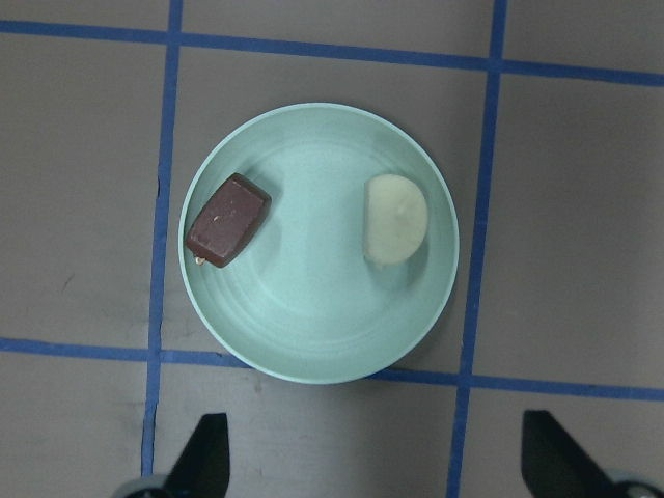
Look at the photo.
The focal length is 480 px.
From the fingertips, the distance to the pale green plate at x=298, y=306 comes to 21.2 centimeters.
